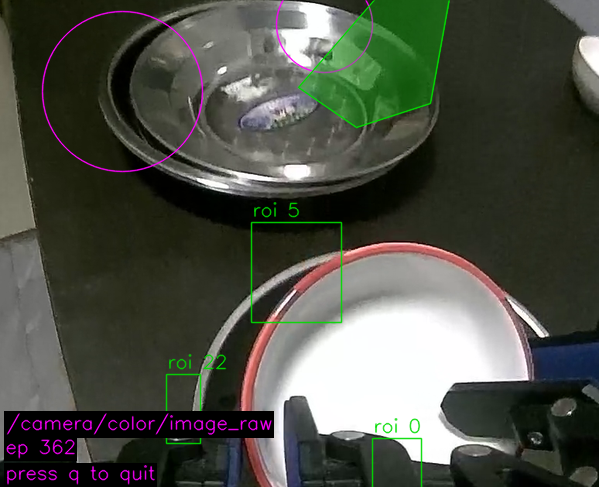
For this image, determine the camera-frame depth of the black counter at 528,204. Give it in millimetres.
Around 306mm
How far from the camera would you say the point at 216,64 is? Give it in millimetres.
Around 311mm
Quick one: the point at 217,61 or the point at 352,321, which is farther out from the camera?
The point at 217,61
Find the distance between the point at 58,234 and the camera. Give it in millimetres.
Around 245mm
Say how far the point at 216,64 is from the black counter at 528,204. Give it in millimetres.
Around 190mm
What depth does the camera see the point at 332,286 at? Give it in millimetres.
Around 167mm
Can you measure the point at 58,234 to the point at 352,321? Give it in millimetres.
Around 145mm
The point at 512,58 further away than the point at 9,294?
No
